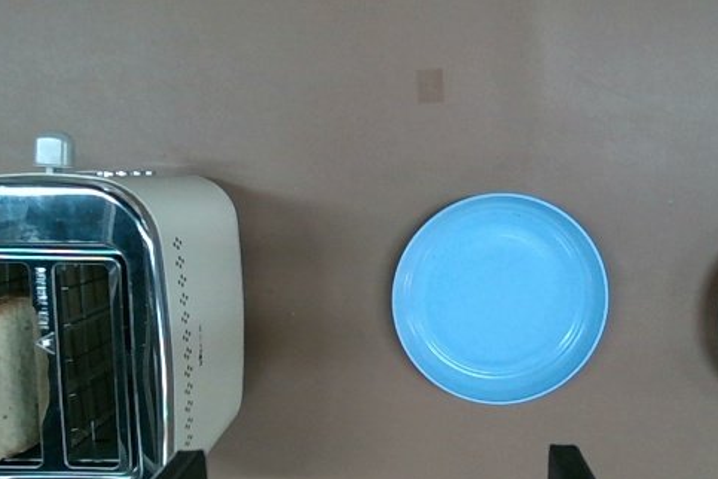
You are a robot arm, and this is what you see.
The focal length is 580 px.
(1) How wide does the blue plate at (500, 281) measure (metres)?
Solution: I'd say 0.198 metres.
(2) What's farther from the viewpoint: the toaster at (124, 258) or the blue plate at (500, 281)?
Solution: The blue plate lies farther out.
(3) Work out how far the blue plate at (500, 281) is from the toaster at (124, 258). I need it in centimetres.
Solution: Somewhere around 31.9 centimetres.
